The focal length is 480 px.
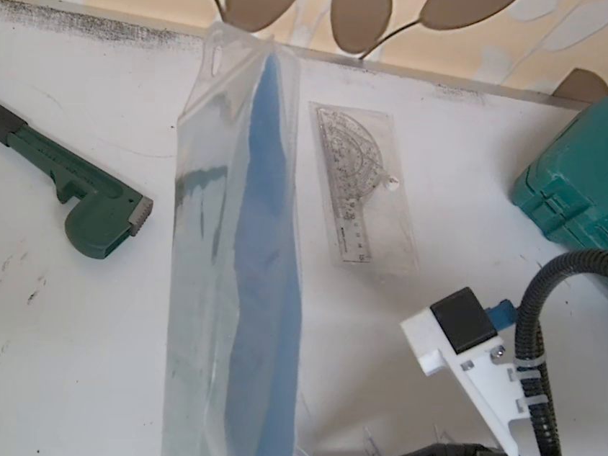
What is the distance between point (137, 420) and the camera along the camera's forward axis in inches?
12.02

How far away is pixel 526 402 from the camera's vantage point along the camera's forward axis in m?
0.264

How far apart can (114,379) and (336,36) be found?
0.419 metres

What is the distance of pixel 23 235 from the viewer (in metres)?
0.333

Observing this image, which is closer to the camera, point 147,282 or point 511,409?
point 511,409

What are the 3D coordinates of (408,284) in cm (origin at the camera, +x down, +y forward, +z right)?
(4.8, 44.2, 8.9)

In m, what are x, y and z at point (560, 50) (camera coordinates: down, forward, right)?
(-0.196, 0.633, 0.301)

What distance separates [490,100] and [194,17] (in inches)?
13.96

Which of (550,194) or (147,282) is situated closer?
(147,282)

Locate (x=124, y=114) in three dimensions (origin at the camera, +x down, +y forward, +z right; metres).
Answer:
(-0.094, 0.417, -0.161)

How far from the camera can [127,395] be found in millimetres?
310

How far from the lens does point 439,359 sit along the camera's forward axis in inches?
11.19

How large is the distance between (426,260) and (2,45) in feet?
1.386

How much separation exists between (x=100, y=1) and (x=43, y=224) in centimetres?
25.2

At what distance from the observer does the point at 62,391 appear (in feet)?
0.969

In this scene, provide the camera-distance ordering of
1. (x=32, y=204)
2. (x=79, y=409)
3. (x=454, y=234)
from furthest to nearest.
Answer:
1. (x=454, y=234)
2. (x=32, y=204)
3. (x=79, y=409)

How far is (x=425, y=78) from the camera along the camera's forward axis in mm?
611

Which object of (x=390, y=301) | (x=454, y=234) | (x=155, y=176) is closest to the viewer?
(x=155, y=176)

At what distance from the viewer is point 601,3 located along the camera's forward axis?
1.920 feet

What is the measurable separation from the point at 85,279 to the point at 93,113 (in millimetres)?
147

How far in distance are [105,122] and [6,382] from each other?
0.710ft

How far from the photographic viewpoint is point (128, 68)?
1.451 feet

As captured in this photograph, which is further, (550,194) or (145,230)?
(550,194)
